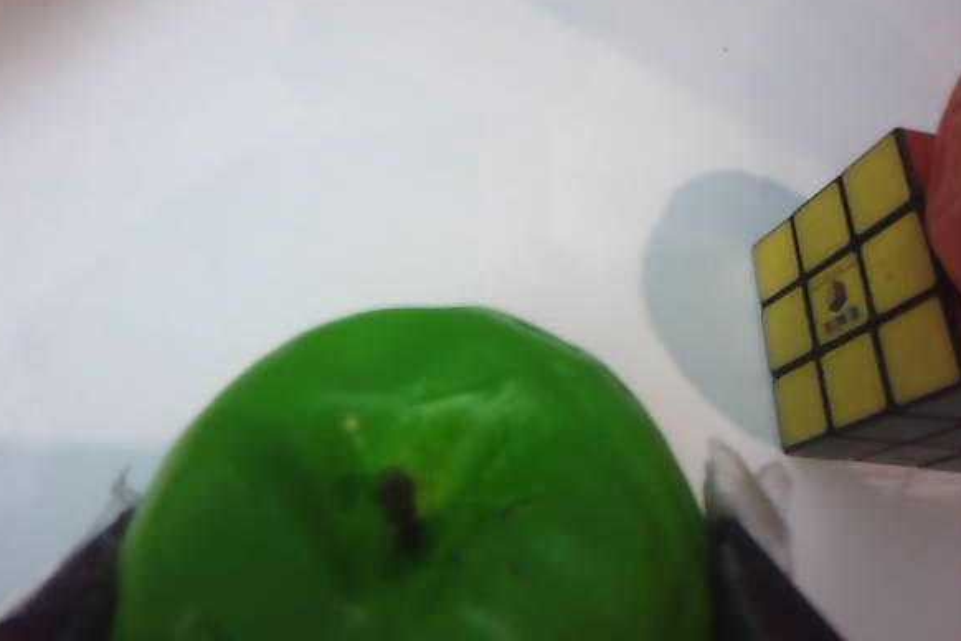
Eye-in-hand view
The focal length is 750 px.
lateral correction for the cube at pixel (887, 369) - right
the short dark stem lateral displacement relative to the gripper - left by 0.2 centimetres
fingertip approach offset of the cube - 5.2 centimetres
